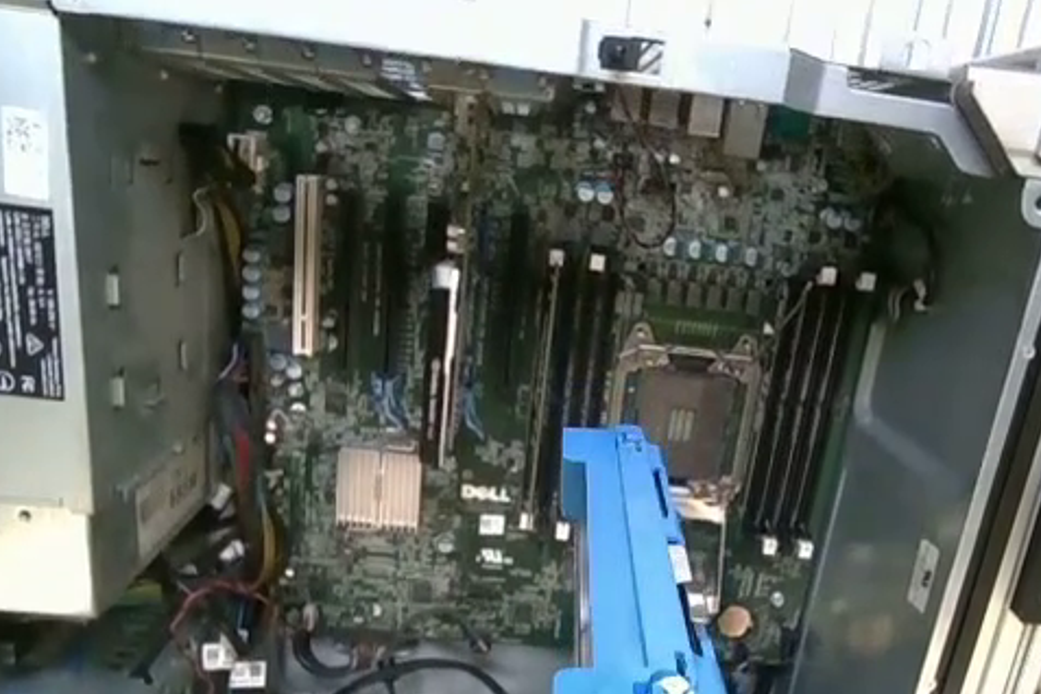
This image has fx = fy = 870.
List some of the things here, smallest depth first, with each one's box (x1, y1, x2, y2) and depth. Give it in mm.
1. green motherboard: [229, 85, 880, 653]; 372 mm
2. silver heatsink: [336, 447, 421, 530]; 471 mm
3. black cable: [290, 631, 354, 681]; 507 mm

